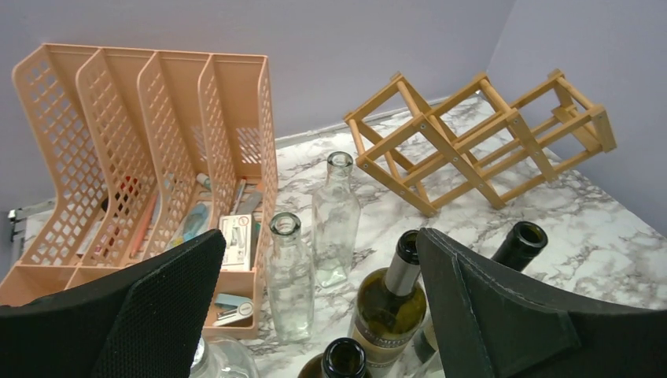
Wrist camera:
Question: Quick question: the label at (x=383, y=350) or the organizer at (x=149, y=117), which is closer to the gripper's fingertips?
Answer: The label

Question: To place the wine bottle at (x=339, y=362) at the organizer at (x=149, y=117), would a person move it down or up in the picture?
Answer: Up

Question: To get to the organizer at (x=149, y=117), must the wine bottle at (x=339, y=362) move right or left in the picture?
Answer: Left

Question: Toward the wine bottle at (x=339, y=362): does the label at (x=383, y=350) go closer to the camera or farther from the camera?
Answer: Closer

